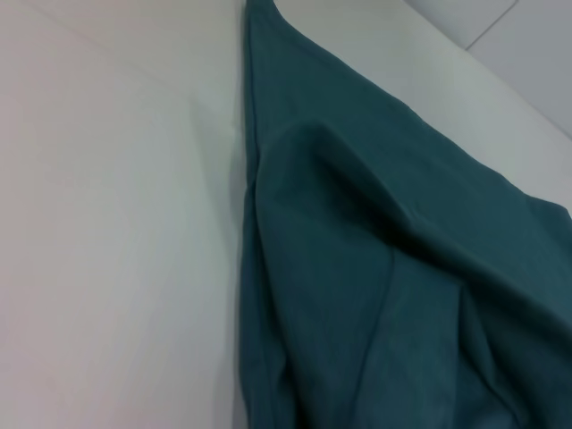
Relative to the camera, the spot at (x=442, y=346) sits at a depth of 29 cm.
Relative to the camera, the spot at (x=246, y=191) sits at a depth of 28 cm.
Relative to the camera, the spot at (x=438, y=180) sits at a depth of 46 cm.
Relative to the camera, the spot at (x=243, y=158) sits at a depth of 30 cm.
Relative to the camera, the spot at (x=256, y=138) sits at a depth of 31 cm.
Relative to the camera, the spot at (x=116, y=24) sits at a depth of 30 cm.
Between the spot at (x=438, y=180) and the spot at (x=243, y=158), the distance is 22 cm.
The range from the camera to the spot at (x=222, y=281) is 23 cm.
